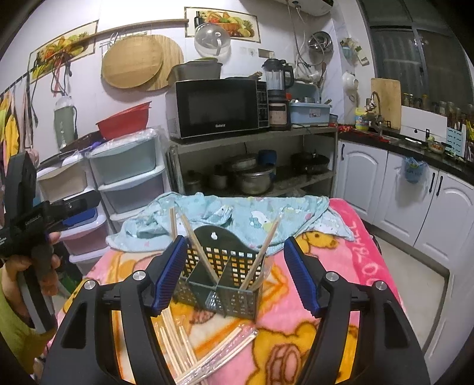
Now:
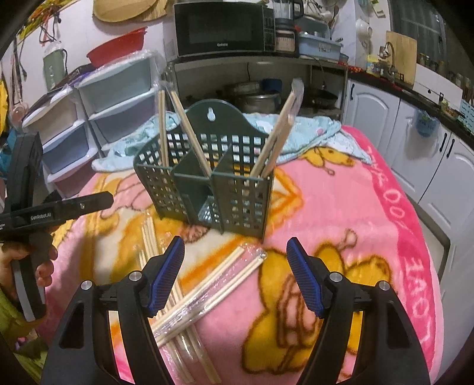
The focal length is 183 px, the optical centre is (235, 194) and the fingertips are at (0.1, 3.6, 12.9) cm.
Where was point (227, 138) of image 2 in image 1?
[226, 252]
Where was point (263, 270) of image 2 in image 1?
[255, 343]
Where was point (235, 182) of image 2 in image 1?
[233, 291]
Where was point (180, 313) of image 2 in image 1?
[196, 371]
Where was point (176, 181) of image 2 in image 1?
[189, 285]
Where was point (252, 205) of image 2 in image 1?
[246, 298]
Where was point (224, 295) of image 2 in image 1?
[228, 359]
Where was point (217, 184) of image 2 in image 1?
[220, 291]
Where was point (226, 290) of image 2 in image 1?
[229, 356]
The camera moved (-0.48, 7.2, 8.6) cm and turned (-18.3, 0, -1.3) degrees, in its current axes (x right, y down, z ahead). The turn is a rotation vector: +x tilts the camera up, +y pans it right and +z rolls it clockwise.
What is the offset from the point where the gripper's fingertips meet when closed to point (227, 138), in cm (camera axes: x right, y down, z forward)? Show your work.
Same point in image 1: (226, 252)
Lens distortion: too large to triangulate
Depth ≈ 23.3 cm
Right of the camera ≈ -1.1 cm
Down from the camera ≈ -7.4 cm
Offset = (right, down, depth) − fingertips = (-1.1, -7.4, 23.3) − (0.1, 3.6, 12.9) = (-1.2, -11.0, 10.4) cm
Between the fingers? no
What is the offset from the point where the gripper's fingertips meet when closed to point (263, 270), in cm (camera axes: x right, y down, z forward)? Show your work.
Same point in image 1: (255, 343)
Lens distortion: too large to triangulate
Depth ≈ 20.9 cm
Right of the camera ≈ 3.4 cm
Down from the camera ≈ 9.4 cm
Offset = (right, down, depth) − fingertips = (3.4, 9.4, 20.9) − (0.1, 3.6, 12.9) = (3.3, 5.8, 8.0) cm
Between the fingers? no
